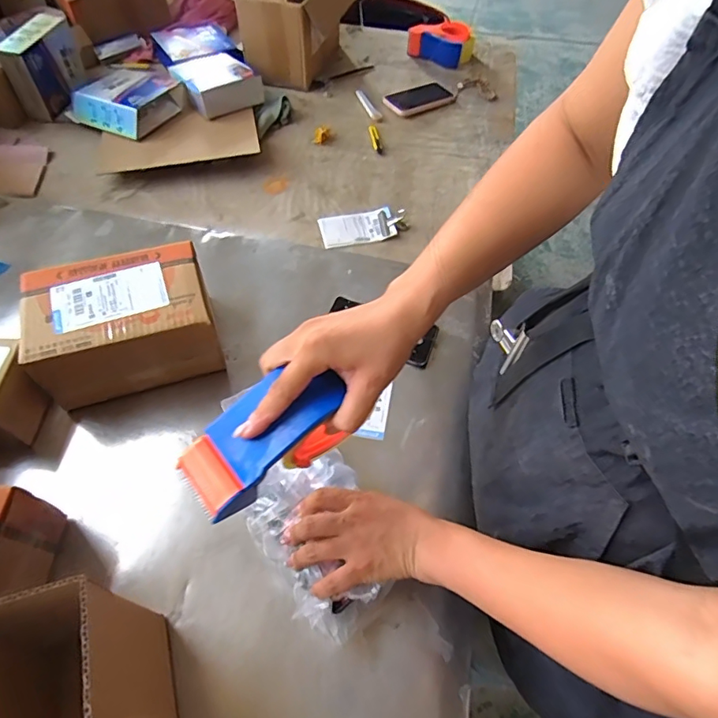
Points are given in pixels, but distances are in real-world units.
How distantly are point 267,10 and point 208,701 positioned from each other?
3.877 ft

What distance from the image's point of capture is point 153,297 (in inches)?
23.99

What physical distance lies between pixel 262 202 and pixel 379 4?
0.985m

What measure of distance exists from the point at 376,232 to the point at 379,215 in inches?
1.52

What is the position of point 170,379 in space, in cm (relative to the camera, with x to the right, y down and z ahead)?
(-25.5, 2.8, 66.7)

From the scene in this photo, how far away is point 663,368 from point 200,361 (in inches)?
21.02

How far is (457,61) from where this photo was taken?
1216 millimetres

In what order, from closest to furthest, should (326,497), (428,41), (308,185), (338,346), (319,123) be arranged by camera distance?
(338,346) → (326,497) → (308,185) → (319,123) → (428,41)

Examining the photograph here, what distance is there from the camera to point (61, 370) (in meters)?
0.590

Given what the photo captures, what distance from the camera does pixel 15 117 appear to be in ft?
3.563

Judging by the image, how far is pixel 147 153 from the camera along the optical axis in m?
0.989

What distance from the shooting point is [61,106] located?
3.659 ft

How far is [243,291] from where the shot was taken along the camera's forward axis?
30.19 inches

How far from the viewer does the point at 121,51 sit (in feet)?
4.068

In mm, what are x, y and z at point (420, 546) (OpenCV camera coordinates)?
(57, 172, 453)

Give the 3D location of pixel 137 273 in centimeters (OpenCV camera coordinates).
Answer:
(-28.2, -10.9, 63.2)

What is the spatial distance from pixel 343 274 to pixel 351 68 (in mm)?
733

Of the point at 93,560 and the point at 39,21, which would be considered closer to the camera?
the point at 93,560

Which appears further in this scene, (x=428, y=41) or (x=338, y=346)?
(x=428, y=41)

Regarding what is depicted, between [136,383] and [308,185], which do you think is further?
[308,185]

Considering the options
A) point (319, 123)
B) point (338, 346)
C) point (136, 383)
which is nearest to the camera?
point (338, 346)

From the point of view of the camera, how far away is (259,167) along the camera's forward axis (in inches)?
39.78

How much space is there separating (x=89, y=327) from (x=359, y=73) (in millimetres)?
974
